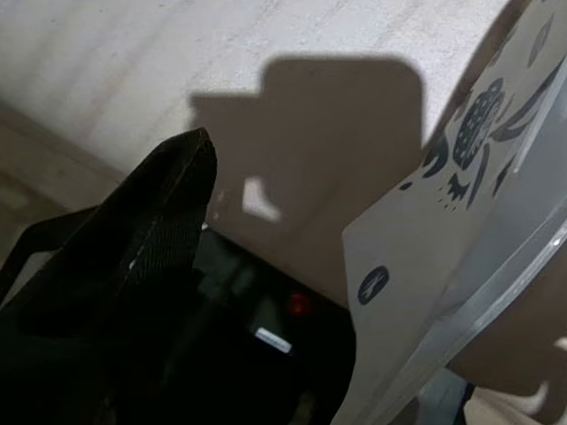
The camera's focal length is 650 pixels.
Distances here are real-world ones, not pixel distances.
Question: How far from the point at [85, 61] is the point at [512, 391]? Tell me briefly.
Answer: Roughly 17.1 cm in a straight line.

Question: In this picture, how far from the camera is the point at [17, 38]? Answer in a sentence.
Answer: The depth is 20.7 cm.

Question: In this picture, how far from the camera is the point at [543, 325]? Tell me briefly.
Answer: Around 19.7 cm.

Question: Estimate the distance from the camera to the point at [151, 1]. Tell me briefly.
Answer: Depth: 19.8 cm.

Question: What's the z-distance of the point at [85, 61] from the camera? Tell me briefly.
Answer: Somewhere near 20.5 cm.

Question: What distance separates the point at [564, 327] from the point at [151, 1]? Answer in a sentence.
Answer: I'd say 16.3 cm.

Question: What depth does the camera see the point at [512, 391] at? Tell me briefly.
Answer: Somewhere near 20.7 cm.

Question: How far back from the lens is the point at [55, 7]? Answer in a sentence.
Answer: The depth is 20.2 cm.

